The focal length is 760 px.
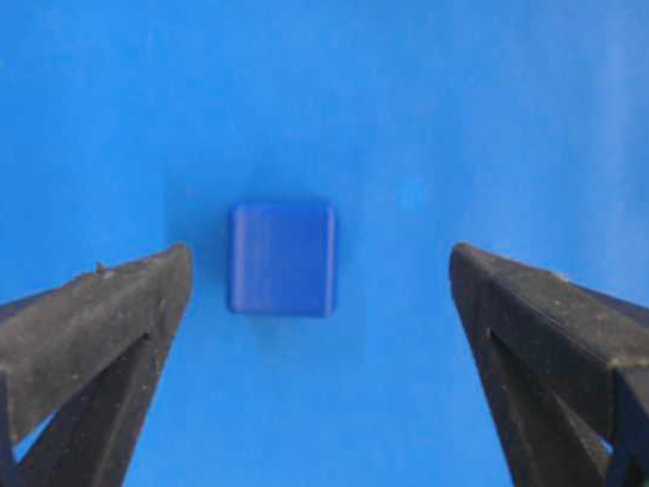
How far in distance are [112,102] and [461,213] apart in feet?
0.496

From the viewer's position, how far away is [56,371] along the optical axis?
0.338 ft

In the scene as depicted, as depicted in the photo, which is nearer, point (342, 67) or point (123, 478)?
point (123, 478)

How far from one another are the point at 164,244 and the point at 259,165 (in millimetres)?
52

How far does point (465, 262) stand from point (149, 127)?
193 millimetres

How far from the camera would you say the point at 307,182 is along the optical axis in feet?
1.034

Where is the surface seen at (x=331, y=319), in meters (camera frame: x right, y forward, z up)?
(0.003, 0.323, -0.032)

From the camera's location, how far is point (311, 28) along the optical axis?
30.7 centimetres

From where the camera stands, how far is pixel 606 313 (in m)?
0.113

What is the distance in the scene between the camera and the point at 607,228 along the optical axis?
0.321 m

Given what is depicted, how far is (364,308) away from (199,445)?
0.303 feet

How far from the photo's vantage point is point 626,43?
1.023 feet

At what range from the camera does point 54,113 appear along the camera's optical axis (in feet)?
1.010

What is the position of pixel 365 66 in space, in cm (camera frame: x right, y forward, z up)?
(1.7, 31.0, 7.2)

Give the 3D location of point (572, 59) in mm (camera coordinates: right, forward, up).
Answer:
(101, 312, 76)

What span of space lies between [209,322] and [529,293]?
214 mm

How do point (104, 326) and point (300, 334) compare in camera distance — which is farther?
point (300, 334)

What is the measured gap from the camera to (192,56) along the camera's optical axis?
12.08 inches

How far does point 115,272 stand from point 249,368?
19.1 centimetres

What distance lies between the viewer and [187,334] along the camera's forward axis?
12.65 inches

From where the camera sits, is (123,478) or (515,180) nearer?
(123,478)
